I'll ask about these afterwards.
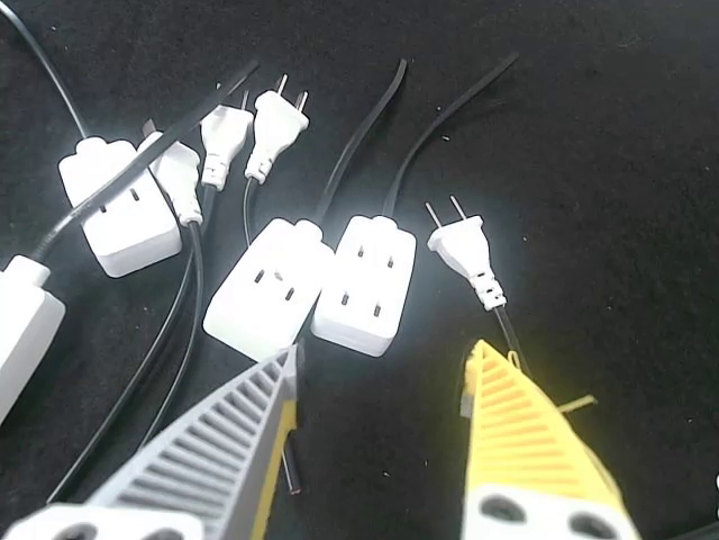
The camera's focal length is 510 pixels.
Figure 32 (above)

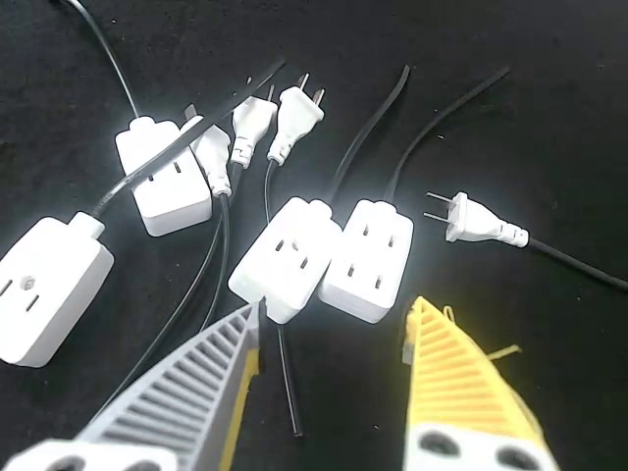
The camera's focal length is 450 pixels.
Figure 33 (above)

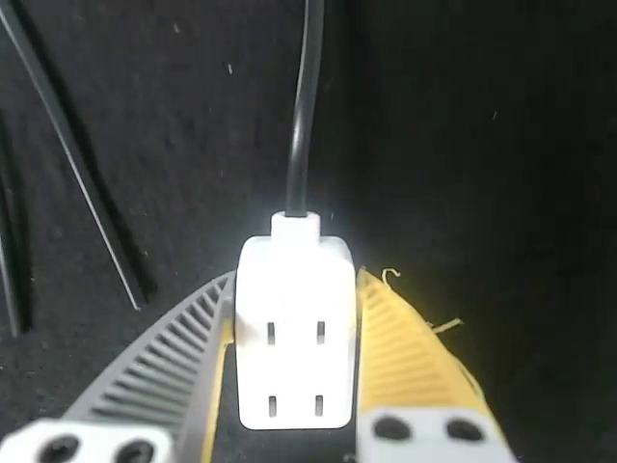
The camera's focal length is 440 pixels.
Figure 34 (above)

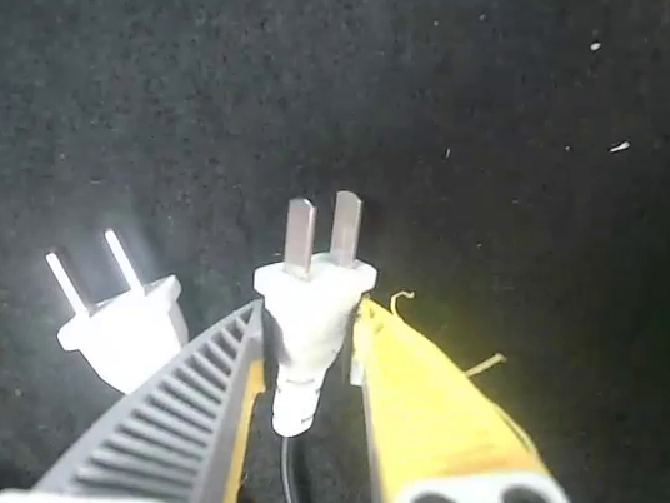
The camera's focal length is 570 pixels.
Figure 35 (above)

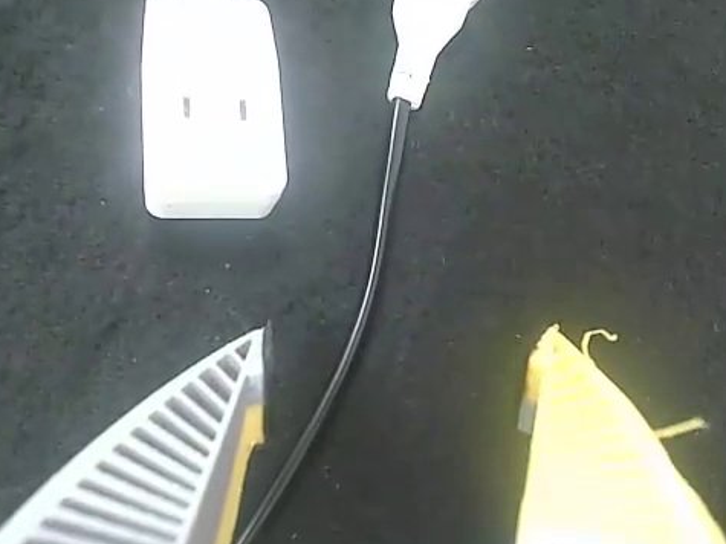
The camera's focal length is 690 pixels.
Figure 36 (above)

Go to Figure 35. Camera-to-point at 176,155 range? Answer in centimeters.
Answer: 11.1 centimeters
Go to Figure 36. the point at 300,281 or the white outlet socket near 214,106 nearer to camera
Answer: the white outlet socket near 214,106
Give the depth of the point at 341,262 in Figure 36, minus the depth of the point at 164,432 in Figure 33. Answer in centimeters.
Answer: 9.4 centimeters
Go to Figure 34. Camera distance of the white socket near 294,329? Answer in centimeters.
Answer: 11.6 centimeters
